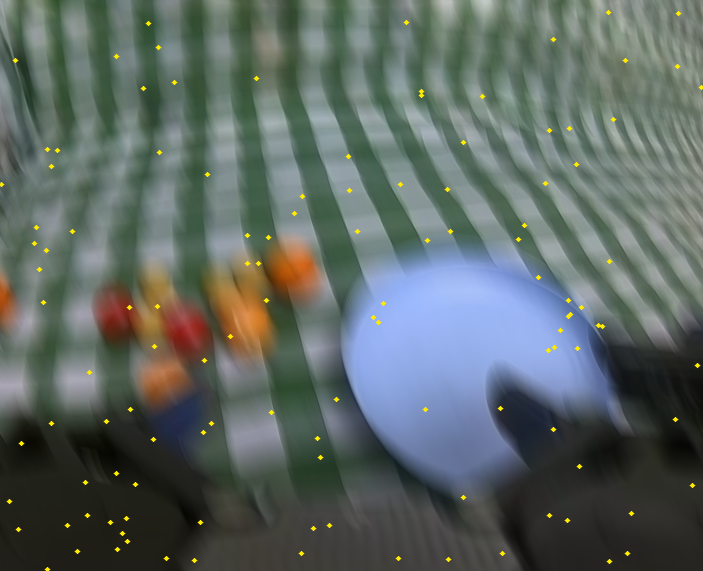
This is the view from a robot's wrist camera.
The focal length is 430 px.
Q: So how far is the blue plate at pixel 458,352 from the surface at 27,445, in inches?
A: ~11 inches
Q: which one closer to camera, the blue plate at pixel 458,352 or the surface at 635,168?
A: the blue plate at pixel 458,352
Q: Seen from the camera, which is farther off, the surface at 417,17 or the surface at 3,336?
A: the surface at 417,17
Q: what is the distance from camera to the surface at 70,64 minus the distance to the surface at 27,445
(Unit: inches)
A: ~13 inches
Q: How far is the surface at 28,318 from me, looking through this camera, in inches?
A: ~11 inches
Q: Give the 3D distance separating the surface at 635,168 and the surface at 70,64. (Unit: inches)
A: ~32 inches
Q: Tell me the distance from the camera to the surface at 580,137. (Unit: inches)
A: ~22 inches
